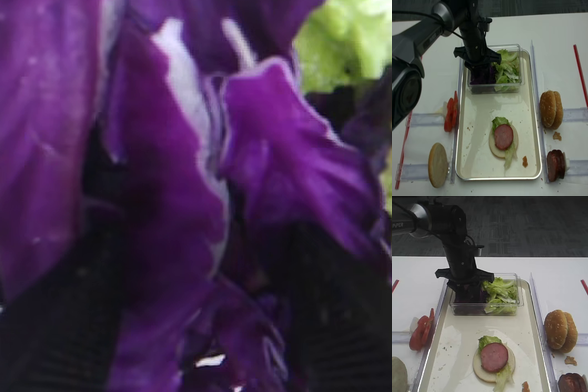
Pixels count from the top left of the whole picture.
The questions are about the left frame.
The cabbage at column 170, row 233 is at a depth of 4 inches.
